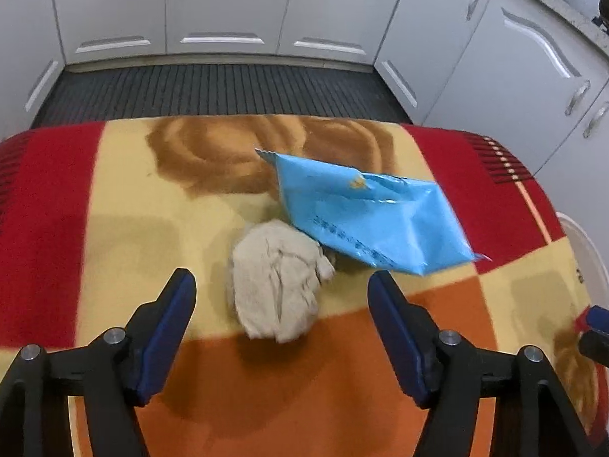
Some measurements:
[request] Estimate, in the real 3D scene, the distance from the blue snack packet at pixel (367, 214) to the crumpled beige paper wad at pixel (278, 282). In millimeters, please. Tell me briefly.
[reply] roughly 53 millimetres
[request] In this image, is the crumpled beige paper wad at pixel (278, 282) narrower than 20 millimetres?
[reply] No
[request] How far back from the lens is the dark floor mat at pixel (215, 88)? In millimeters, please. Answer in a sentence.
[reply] The camera is 1098 millimetres from the dark floor mat at pixel (215, 88).
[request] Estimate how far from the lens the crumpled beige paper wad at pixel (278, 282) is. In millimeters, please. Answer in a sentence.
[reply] That's 119 millimetres.
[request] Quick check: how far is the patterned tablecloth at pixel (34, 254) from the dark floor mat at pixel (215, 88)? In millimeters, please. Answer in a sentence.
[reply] It comes to 1062 millimetres.
